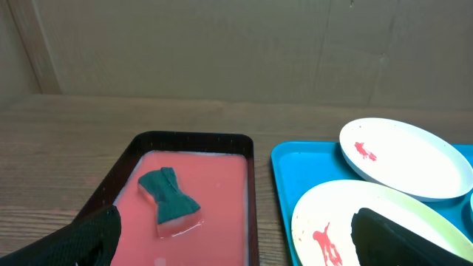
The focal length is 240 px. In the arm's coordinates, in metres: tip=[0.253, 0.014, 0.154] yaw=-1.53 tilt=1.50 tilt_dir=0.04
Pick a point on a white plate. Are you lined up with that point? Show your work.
White plate: pixel (329, 204)
Going straight down, the gripper lands: below the image
Offset right in the image ≈ 0.122 m
Offset up in the image ≈ 0.151 m
Image right, in the arm's axes = (cos(yaw), sin(yaw)) = (cos(-1.53), sin(-1.53)) = (0.041, -0.999)
Image up, in the arm's axes = (-sin(yaw), cos(yaw)) = (0.999, 0.041)
Move = offset right × image right + offset up × image up = 0.122 × (0.041, -0.999) + 0.151 × (0.999, 0.041) = (0.156, -0.116) m
Goal = tip + move = (0.253, 0.014) + (0.156, -0.116) = (0.409, -0.102) m
Distance to move = √(0.156² + (-0.116)²) = 0.194 m
Lined up (within 0.02 m)? 0.194 ≥ 0.02, so no
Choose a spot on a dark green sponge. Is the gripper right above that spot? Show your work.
Dark green sponge: pixel (178, 205)
Going straight down, the gripper lands: below the image
Offset right in the image ≈ -0.062 m
Offset up in the image ≈ 0.129 m
Image right, in the arm's axes = (cos(yaw), sin(yaw)) = (cos(-1.53), sin(-1.53)) = (0.041, -0.999)
Image up, in the arm's axes = (-sin(yaw), cos(yaw)) = (0.999, 0.041)
Move = offset right × image right + offset up × image up = -0.062 × (0.041, -0.999) + 0.129 × (0.999, 0.041) = (0.126, 0.067) m
Goal = tip + move = (0.253, 0.014) + (0.126, 0.067) = (0.379, 0.081) m
Distance to move = √(0.126² + 0.067²) = 0.143 m
Lined up (within 0.02 m)? 0.143 ≥ 0.02, so no
